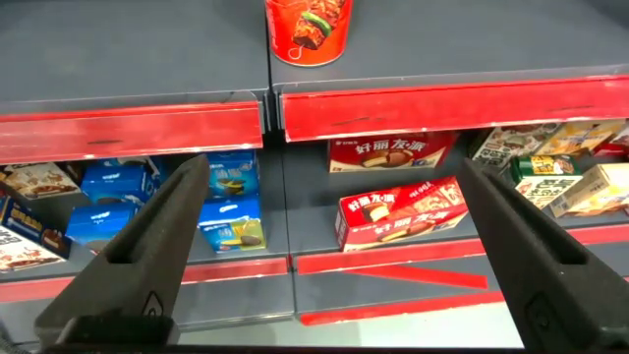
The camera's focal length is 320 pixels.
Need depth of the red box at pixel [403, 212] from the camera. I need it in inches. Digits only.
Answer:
21.5
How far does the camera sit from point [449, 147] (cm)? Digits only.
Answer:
68.1
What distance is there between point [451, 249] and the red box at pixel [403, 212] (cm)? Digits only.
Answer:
18.8
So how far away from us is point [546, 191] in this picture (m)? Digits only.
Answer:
0.584
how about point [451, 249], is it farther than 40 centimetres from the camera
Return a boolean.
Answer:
true
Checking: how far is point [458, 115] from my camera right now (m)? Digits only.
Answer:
0.282
